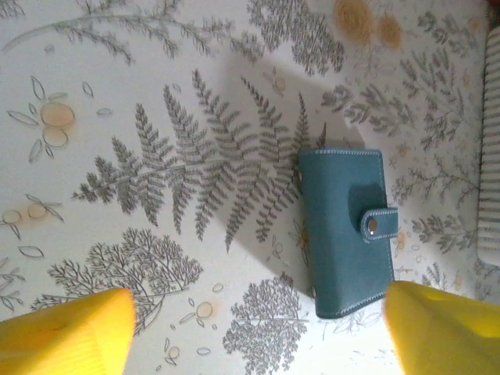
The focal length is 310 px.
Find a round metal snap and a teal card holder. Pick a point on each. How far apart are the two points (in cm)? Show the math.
Round metal snap: pixel (372, 223), depth: about 20.1 cm
Teal card holder: pixel (351, 224), depth: about 19.5 cm
Difference in the image plane: about 1.5 cm
Depth difference = 20.1 - 19.5 = 0.6 cm
Straight-line distance = sqrt(difference in the image plane^2 + depth difference^2) = sqrt(1.5^2 + 0.6^2) = 1.6 cm
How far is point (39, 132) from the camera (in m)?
0.132
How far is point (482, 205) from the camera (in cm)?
30.7
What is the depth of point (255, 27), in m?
0.187
